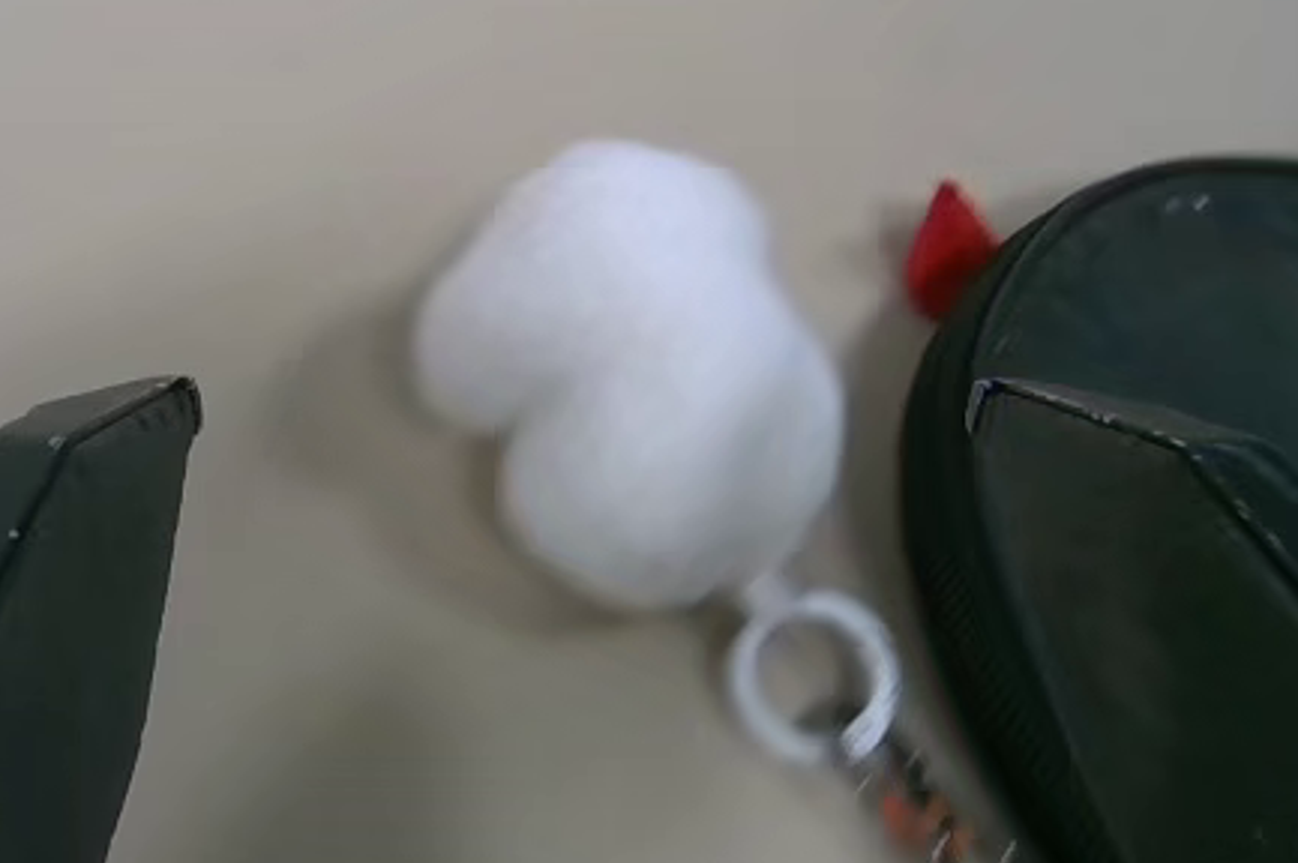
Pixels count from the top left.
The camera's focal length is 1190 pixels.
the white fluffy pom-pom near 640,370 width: 4.9cm
